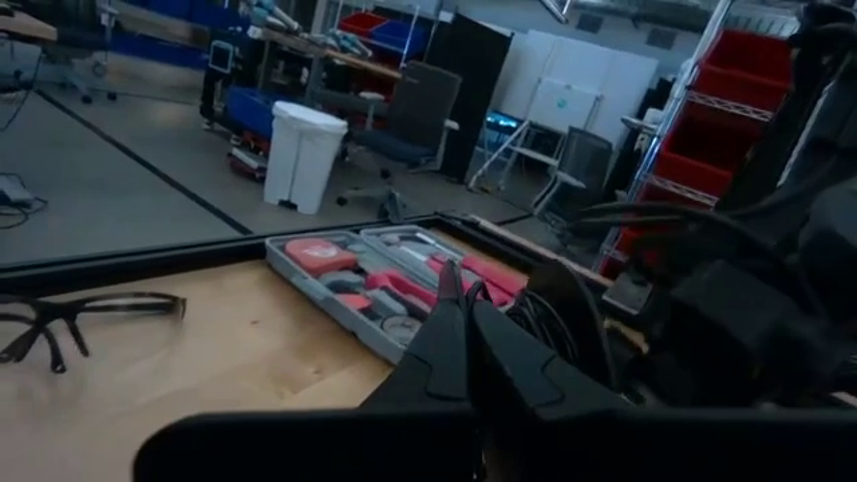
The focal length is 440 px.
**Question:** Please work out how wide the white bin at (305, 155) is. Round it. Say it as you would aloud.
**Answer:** Thirty-eight centimetres

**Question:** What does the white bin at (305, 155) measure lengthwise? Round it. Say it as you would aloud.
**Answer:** Sixty-two centimetres

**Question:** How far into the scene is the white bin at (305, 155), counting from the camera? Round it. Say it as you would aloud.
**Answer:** Two hundred fifty-nine centimetres

